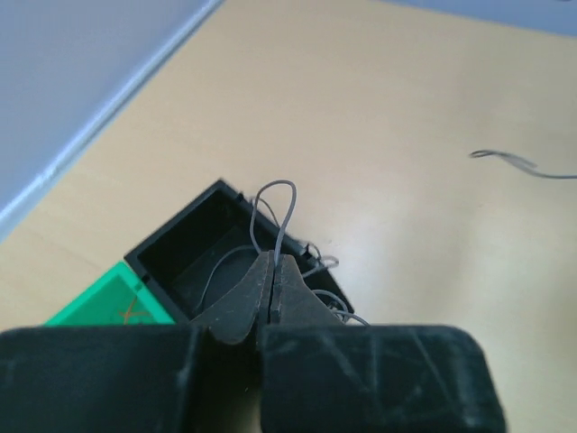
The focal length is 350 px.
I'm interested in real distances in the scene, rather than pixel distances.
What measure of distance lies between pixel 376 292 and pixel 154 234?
8.98 inches

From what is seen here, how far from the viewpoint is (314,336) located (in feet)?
0.109

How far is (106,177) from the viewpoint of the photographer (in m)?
0.468

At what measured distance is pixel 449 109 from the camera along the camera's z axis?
0.479 meters

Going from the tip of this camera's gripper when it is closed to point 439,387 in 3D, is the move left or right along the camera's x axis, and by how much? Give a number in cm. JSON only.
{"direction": "right", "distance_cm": 1.9}

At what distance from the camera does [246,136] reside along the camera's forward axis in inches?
18.99

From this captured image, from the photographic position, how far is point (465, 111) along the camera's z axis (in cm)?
47.4

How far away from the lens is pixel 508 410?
1.001 ft

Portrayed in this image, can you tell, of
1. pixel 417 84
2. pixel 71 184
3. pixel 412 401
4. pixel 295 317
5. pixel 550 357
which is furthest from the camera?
pixel 417 84

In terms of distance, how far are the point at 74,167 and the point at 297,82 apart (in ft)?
1.109

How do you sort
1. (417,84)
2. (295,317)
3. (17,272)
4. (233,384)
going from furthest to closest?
1. (417,84)
2. (17,272)
3. (295,317)
4. (233,384)

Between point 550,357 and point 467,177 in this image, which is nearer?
point 550,357

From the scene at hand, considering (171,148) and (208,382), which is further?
(171,148)

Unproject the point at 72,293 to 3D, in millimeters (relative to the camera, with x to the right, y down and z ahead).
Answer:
(-244, 81, 391)

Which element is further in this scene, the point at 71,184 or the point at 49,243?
the point at 71,184

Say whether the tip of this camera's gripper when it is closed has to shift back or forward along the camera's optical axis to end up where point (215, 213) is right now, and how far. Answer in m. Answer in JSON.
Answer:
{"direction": "forward", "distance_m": 0.219}

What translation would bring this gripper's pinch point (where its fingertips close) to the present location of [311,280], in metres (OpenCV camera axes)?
(0.024, 0.038, 0.173)

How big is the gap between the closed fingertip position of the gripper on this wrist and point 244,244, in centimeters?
25.5

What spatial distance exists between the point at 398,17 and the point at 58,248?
61.6 cm

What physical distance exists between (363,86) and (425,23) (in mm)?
182

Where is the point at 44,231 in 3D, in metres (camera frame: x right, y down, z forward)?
(-0.306, 0.012, 0.434)

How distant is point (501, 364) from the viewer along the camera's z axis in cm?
32.3

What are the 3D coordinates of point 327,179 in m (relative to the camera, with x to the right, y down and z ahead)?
(0.045, -0.053, 0.439)

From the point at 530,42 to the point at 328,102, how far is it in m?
0.330

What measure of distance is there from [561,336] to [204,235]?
36.4 centimetres

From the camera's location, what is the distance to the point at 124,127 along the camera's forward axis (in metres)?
0.510

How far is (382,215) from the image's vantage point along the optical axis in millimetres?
409
